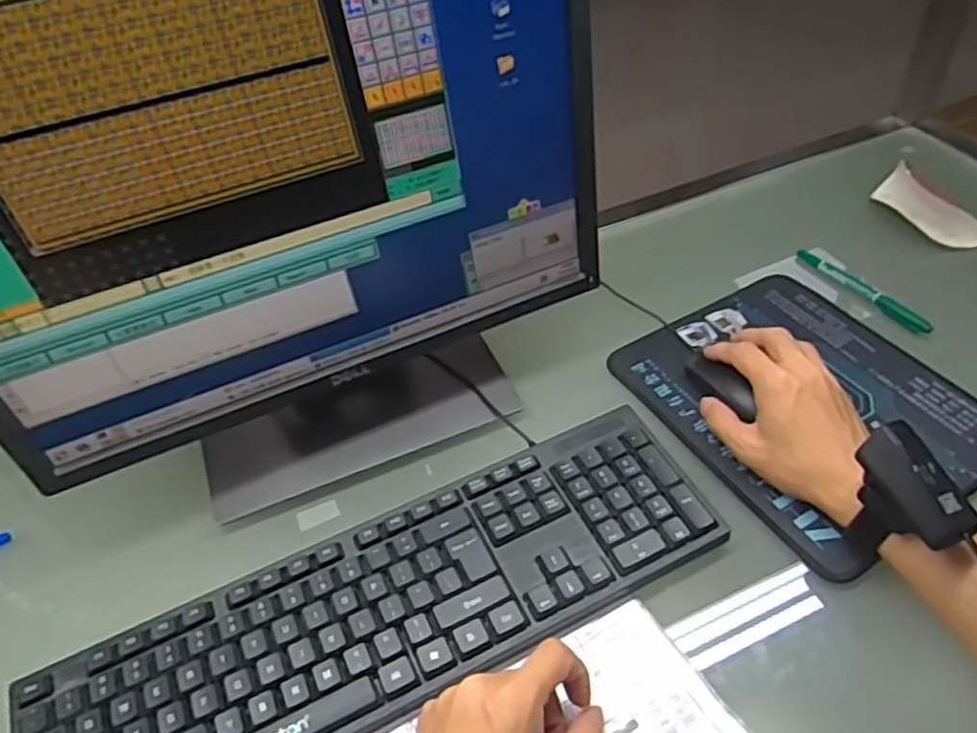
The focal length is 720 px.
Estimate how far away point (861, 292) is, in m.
0.636
